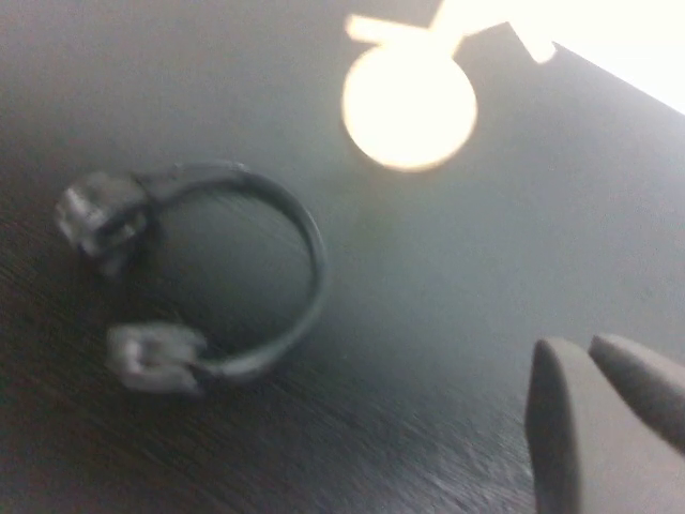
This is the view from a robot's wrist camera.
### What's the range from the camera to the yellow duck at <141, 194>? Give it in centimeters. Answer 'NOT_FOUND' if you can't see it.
NOT_FOUND

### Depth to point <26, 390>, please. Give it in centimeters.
37.1

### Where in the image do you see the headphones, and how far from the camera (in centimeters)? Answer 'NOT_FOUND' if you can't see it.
<305, 230>, 43.4 cm

